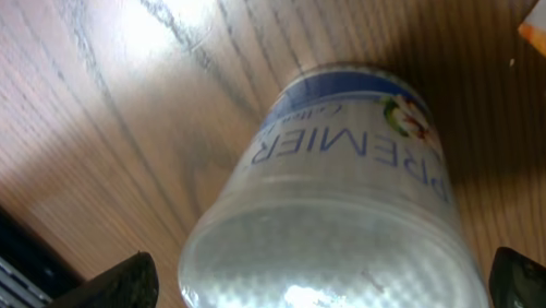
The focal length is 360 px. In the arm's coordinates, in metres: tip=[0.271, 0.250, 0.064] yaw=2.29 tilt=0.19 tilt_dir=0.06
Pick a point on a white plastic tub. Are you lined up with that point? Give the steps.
White plastic tub: pixel (326, 261)
Going straight down, the gripper lands at: (316, 281)
Offset right in the image ≈ 0.003 m
Offset up in the image ≈ 0.016 m
Image right, in the arm's axes = (cos(yaw), sin(yaw)) = (cos(2.29), sin(2.29)) = (-0.659, 0.752)
Image up, in the arm's axes = (-sin(yaw), cos(yaw)) = (-0.752, -0.659)
Move = offset right × image right + offset up × image up = 0.003 × (-0.659, 0.752) + 0.016 × (-0.752, -0.659) = (-0.014, -0.008) m
Goal = tip + move = (0.271, 0.250) + (-0.014, -0.008) = (0.257, 0.242) m
Length of the move = √((-0.014)² + (-0.008)²) = 0.016 m
Lined up (within 0.02 m)? 0.016 < 0.02, so yes
